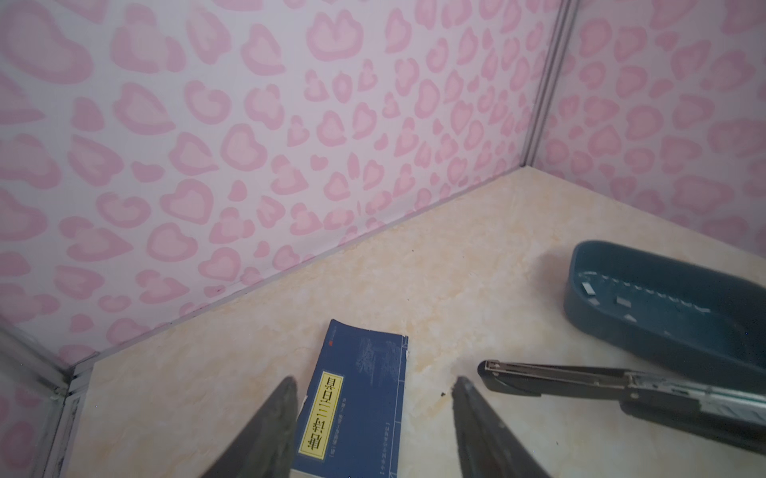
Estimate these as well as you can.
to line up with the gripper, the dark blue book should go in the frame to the right.
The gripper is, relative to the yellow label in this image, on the right.
